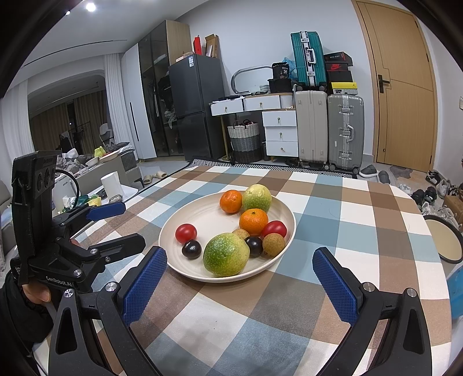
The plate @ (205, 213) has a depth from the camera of 320 millimetres.
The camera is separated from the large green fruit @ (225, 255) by 172 millimetres.
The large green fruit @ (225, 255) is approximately 46 millimetres in width.
